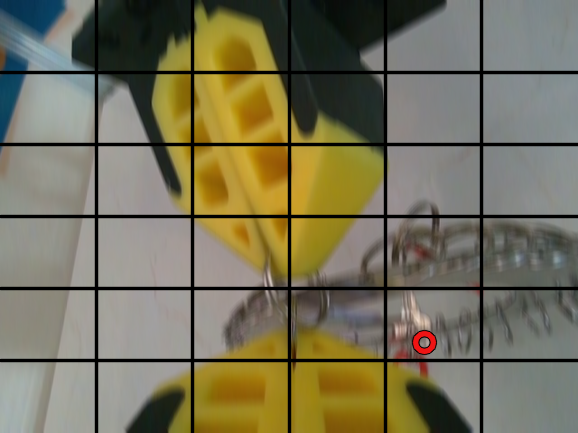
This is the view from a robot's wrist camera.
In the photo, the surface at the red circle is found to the right of the gripper.
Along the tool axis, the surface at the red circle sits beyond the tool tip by 97 millimetres.
